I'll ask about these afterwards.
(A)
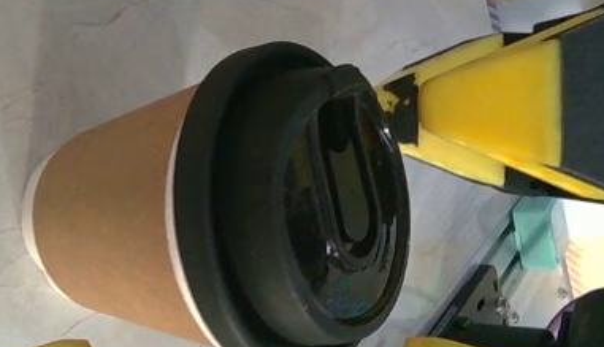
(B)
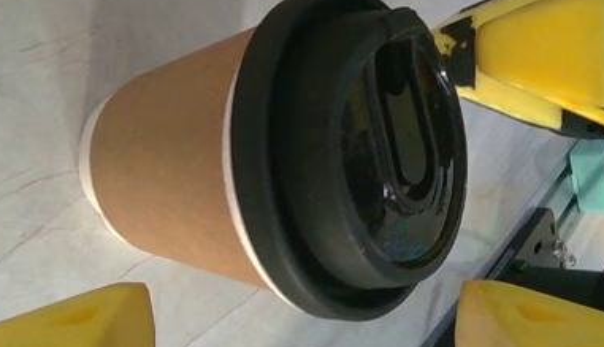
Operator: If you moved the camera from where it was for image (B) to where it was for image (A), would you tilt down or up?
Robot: Up.
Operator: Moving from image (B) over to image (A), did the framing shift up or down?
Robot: Up.
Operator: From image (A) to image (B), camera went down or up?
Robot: Down.
